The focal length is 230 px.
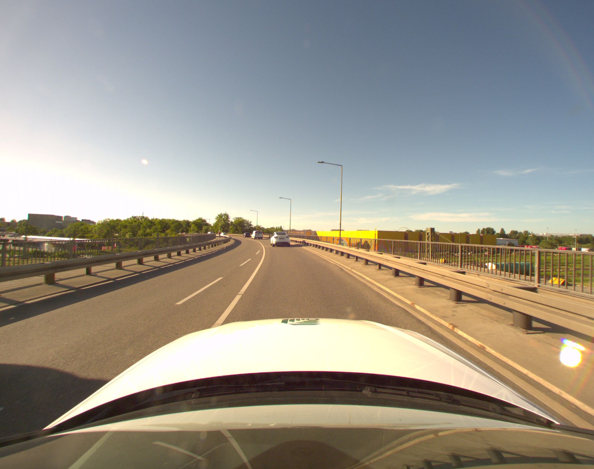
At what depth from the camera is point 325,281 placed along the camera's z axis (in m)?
7.05

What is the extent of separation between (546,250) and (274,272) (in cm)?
760

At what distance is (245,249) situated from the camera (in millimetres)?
21363

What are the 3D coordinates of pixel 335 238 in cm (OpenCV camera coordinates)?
(410, 43, 2459)

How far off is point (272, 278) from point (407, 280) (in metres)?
4.06

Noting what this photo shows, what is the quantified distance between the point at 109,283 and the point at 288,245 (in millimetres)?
19007

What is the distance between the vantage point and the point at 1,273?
9.66ft

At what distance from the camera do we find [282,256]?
14335 mm

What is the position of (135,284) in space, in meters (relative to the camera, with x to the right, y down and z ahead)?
(-4.93, 1.50, 7.11)

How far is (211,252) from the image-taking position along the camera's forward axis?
18936mm

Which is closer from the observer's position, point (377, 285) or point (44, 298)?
point (44, 298)

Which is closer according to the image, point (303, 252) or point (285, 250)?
point (303, 252)

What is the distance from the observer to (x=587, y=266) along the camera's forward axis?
477cm

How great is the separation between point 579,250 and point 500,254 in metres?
1.90

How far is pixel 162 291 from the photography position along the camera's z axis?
6.14m

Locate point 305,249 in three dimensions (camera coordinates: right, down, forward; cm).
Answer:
(78, 129, 2039)

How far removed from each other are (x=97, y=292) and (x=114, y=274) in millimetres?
2596

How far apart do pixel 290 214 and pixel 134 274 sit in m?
41.5

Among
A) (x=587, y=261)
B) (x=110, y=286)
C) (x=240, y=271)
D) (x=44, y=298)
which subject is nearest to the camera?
(x=44, y=298)

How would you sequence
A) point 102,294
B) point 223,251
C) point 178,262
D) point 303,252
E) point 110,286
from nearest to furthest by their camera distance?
1. point 102,294
2. point 110,286
3. point 178,262
4. point 303,252
5. point 223,251

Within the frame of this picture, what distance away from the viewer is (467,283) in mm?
4005

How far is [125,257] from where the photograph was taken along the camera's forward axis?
30.8ft

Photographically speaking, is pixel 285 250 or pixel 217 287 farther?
pixel 285 250
